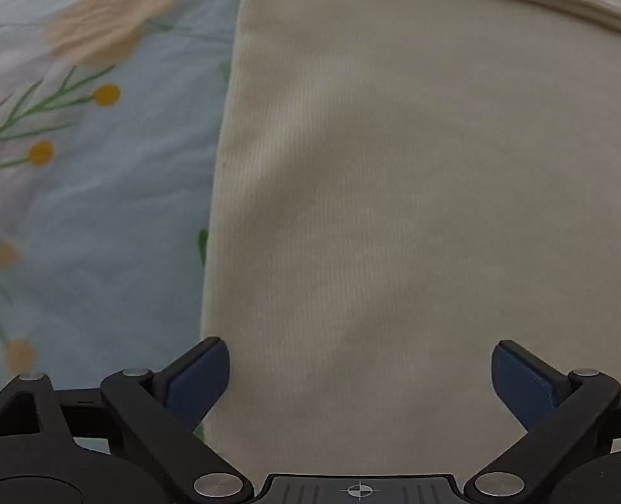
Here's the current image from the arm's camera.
farther object (the cream ribbed knit garment at x=470, y=167 | pixel x=157, y=279):
the cream ribbed knit garment at x=470, y=167
range to pixel x=612, y=297:
190 mm
pixel x=231, y=120 depth from viewpoint:
198 mm
pixel x=486, y=0 observed depth:
260 mm
pixel x=415, y=84 z-depth:
220 mm
pixel x=268, y=243 depth (from camera):
179 mm
camera range to pixel x=459, y=80:
226 mm
3D dist pixel x=459, y=80 to the cream ribbed knit garment at x=470, y=167:
54 mm
